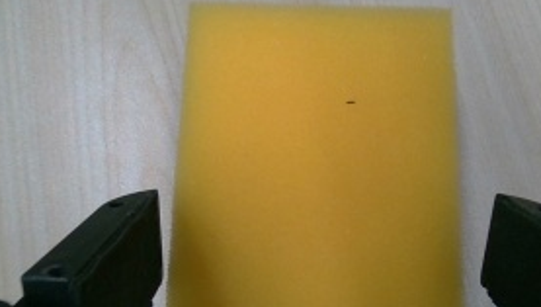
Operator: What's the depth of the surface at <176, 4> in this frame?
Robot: 154 mm.
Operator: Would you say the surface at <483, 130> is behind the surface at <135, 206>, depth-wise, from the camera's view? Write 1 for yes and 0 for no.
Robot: 1
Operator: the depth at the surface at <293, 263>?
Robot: 80 mm.
